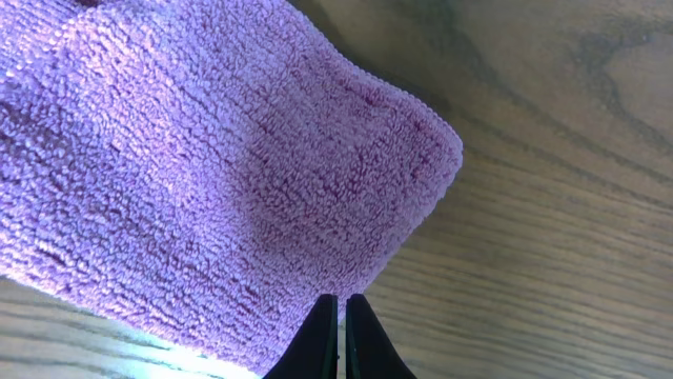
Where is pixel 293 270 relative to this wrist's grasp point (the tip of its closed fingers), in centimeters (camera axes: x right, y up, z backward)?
(-1.5, 0.6, -2.5)

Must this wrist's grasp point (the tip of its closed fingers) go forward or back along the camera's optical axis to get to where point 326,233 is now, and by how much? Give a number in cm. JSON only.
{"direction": "forward", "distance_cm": 2.6}

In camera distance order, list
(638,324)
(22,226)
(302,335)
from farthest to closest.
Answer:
1. (638,324)
2. (22,226)
3. (302,335)

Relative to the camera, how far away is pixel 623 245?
178mm

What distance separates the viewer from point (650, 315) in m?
0.184

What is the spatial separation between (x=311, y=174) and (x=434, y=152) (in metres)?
0.047

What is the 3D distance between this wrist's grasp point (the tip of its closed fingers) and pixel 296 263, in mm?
30

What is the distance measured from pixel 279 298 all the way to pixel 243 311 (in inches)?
0.50

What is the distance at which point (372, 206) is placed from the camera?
0.411ft

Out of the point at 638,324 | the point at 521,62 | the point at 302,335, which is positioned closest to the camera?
the point at 302,335

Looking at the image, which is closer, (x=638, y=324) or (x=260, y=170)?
(x=260, y=170)

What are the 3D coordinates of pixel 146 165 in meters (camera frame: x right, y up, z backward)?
(-0.059, 0.007, -0.104)

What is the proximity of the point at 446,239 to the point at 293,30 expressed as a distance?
116 mm

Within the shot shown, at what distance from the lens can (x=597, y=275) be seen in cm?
17.8

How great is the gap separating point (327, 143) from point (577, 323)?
0.169m

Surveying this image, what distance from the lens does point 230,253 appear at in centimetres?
11.4

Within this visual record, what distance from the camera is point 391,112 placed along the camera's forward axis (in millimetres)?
124

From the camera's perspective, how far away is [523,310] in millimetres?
176

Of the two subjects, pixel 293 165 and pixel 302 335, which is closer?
pixel 302 335

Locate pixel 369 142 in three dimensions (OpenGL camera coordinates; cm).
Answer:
(1.1, 1.7, -12.3)

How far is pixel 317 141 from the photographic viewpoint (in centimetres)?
11.9

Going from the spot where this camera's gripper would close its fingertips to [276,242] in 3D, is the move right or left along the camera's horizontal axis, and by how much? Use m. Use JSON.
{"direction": "left", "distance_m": 0.021}

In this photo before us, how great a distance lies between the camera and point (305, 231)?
120 mm

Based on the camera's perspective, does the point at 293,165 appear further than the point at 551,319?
No

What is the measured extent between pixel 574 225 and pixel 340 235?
0.131 m

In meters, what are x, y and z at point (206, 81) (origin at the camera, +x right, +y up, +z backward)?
(-0.041, 0.033, -0.105)
